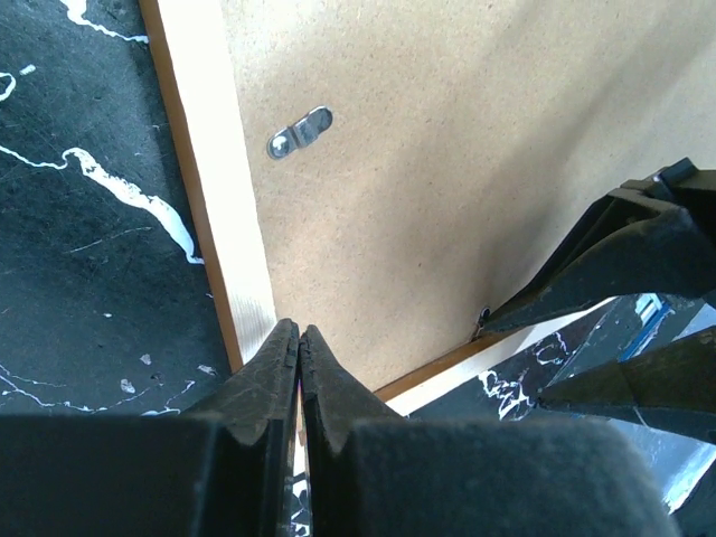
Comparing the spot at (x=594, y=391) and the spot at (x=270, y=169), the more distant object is the spot at (x=594, y=391).
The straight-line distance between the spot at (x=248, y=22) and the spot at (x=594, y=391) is 19 cm.
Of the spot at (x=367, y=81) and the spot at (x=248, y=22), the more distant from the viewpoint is the spot at (x=367, y=81).
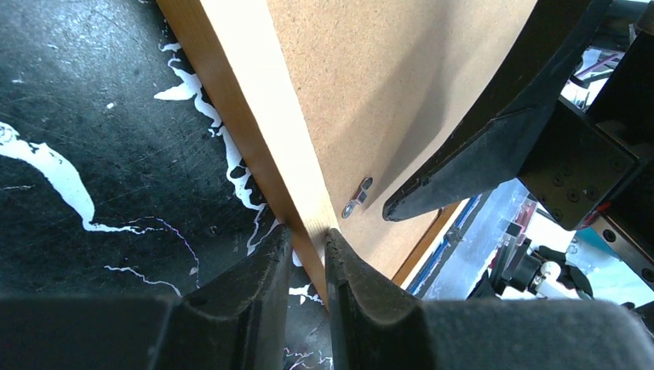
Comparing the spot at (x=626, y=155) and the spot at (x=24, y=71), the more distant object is the spot at (x=626, y=155).
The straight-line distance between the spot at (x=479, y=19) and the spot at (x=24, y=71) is 20 cm.
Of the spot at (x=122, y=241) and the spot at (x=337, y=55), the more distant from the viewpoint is the spot at (x=337, y=55).
